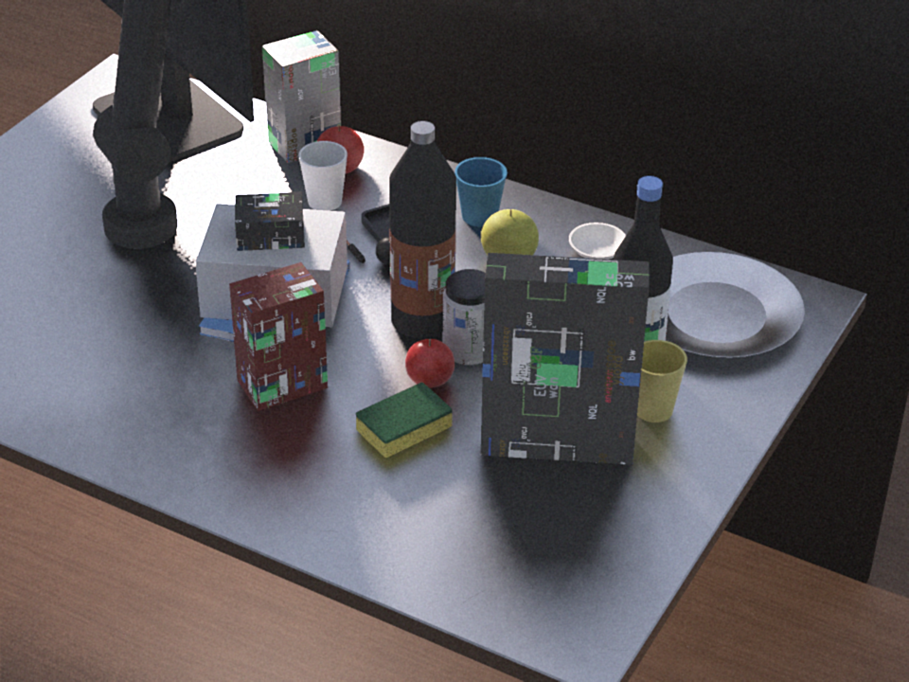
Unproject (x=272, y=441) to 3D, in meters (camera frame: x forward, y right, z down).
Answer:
(2.426, -0.232, 0.129)

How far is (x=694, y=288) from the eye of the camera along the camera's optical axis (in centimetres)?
267.8

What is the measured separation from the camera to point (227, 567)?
3512mm

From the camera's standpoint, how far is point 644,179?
7.746 feet

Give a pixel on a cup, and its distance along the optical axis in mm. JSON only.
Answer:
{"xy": [660, 380], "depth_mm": 2405}

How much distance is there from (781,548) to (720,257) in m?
1.01

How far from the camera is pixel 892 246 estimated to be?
3054 mm

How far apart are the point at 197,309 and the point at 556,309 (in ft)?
2.01

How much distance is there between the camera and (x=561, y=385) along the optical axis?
2326mm

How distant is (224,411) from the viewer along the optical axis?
2.47 metres

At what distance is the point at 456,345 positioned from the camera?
2524 mm

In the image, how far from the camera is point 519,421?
2.37 meters

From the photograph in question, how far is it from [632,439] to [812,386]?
0.32 metres

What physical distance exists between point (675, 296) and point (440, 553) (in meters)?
0.60

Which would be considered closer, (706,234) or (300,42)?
(300,42)

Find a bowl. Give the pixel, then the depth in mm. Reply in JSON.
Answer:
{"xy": [596, 240], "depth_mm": 2765}

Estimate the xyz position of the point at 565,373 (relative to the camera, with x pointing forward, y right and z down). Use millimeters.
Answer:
(2314, 135, 40)

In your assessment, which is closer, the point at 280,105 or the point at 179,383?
the point at 179,383
